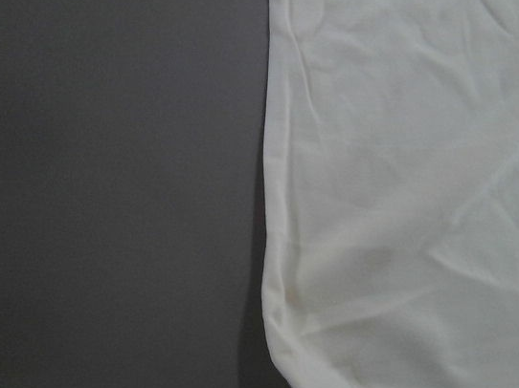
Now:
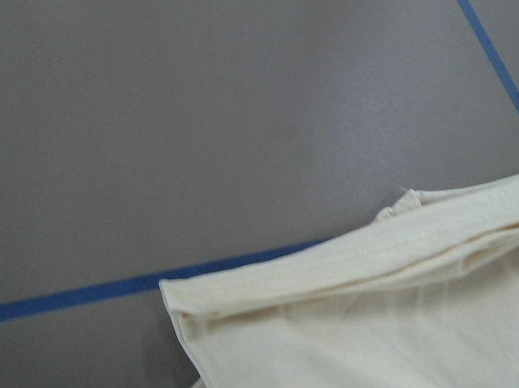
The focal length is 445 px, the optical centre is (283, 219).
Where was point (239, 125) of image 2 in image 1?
out of view
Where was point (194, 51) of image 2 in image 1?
out of view
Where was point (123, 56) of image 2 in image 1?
out of view
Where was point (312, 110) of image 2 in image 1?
out of view
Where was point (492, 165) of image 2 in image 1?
out of view
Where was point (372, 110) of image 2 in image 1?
out of view
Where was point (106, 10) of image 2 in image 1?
out of view
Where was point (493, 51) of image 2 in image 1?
out of view
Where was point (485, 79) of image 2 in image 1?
out of view
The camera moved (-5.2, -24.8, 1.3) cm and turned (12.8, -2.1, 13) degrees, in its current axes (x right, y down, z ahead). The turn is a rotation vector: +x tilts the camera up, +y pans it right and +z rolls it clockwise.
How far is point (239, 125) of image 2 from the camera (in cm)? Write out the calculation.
Same point in image 1: out of view, so can't triangulate
Depth ~ 30.3 cm
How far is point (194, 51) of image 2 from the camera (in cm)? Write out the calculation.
Same point in image 1: out of view, so can't triangulate
Depth ~ 32.5 cm
